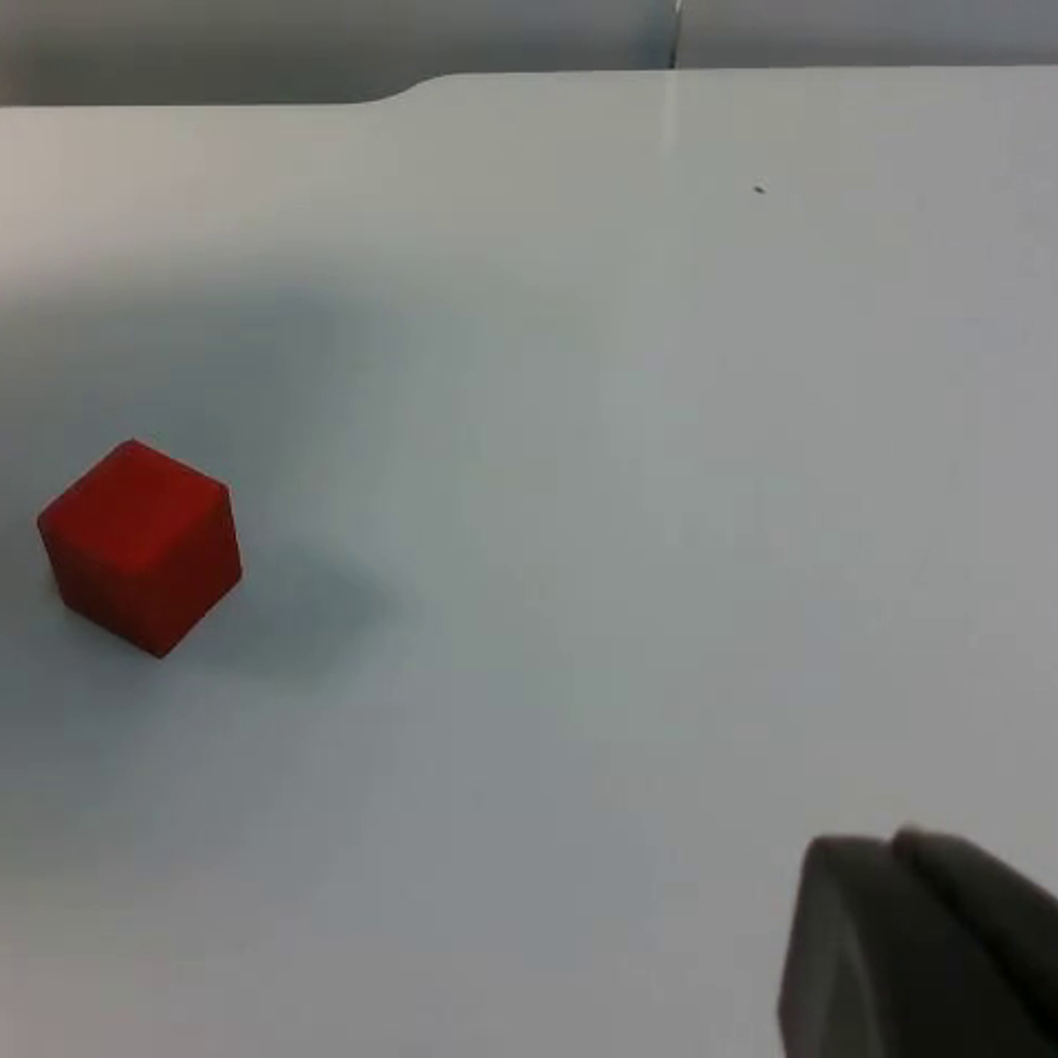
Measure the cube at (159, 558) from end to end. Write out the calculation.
True size: about 6.8 cm
Edges: (80, 479), (211, 610)
Size in the image = sqrt((211 - 80)^2 + (610 - 479)^2) = 185 px
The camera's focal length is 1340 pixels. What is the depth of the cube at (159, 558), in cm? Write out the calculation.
Depth = focal length * true size / size in the image = 1340 * 6.8 / 185 = 49.3 cm
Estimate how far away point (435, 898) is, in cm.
42.8
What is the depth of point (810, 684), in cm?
47.7
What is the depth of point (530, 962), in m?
0.412
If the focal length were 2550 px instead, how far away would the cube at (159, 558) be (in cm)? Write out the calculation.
Depth = focal length * true size / size in the image = 2550 * 6.8 / 185 = 93.7 cm
